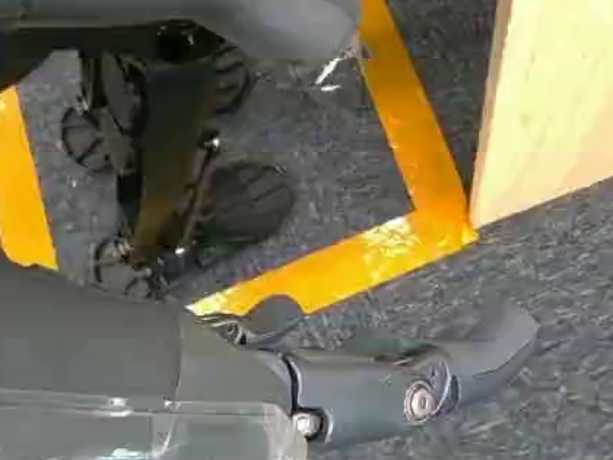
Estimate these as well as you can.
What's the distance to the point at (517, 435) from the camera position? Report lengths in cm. 64.5 cm
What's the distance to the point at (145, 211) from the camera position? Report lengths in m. 0.585 m
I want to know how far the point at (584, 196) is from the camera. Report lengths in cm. 70.4 cm
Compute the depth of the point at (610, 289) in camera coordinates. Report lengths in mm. 671 mm
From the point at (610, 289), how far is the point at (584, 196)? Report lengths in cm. 11.1 cm
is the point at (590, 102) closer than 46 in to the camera yes
